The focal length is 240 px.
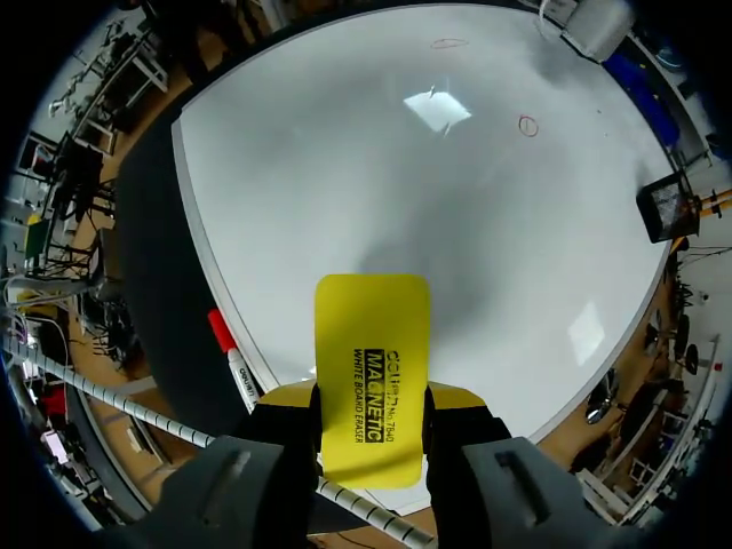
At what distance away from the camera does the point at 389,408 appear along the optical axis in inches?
3.81

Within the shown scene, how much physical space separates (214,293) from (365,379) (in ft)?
0.529

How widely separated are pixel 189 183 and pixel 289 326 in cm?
19.5

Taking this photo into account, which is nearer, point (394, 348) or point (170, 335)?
point (394, 348)

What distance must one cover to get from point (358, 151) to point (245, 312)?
16.2 centimetres

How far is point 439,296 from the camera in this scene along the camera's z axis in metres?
0.170

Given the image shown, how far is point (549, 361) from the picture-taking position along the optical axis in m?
0.160

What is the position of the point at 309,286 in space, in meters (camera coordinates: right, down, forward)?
(-0.047, 0.005, 0.175)

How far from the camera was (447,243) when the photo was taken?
17.2 centimetres

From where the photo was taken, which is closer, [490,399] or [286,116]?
[490,399]

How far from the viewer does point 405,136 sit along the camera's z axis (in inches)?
7.06

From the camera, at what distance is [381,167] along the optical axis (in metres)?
0.178

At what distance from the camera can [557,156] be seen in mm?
171

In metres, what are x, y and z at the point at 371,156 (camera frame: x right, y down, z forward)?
(-0.001, -0.101, 0.180)

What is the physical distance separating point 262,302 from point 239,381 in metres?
0.073

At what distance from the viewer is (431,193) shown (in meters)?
0.175

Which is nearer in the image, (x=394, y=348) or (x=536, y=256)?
(x=394, y=348)

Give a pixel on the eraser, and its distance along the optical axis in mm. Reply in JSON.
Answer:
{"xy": [372, 332], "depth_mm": 101}
